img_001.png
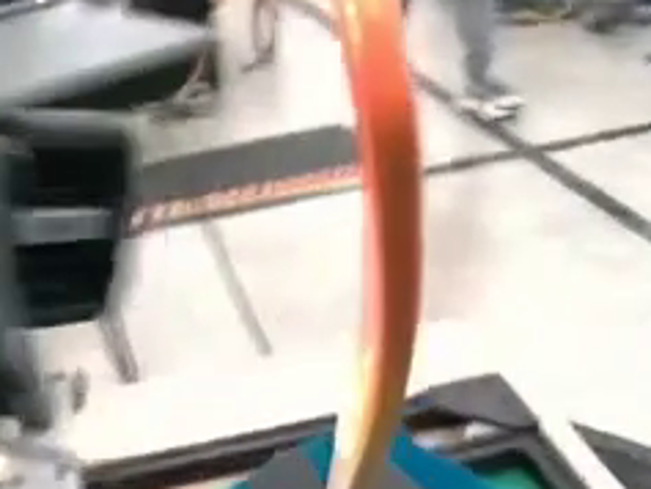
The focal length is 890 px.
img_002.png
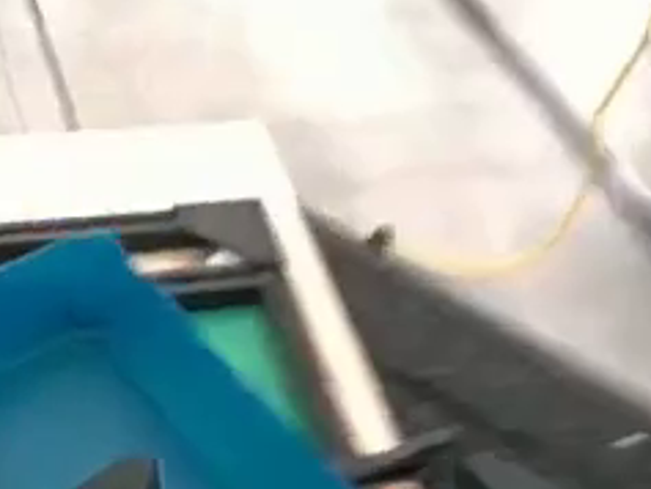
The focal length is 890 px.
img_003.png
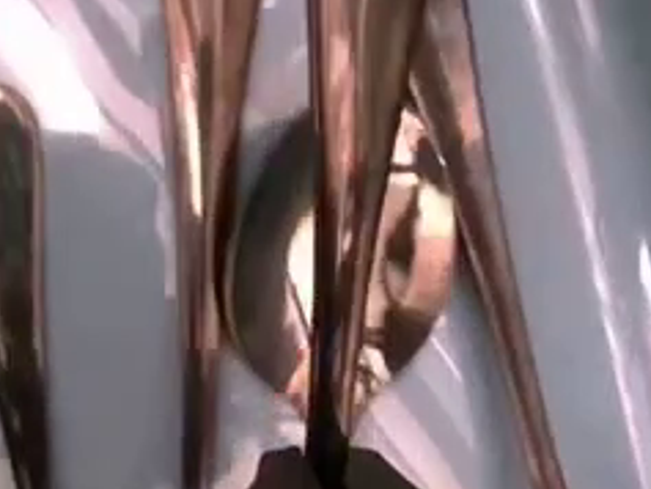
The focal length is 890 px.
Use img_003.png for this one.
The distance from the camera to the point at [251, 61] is 0.5 feet.
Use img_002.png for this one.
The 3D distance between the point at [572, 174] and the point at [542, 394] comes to 4.6 feet.
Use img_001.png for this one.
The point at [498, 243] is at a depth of 8.7 feet.
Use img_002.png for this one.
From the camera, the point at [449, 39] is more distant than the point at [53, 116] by 1.9 feet.
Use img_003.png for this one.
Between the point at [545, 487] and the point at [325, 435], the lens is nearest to the point at [325, 435].
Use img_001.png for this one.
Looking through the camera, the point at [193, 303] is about 7.9 feet away.
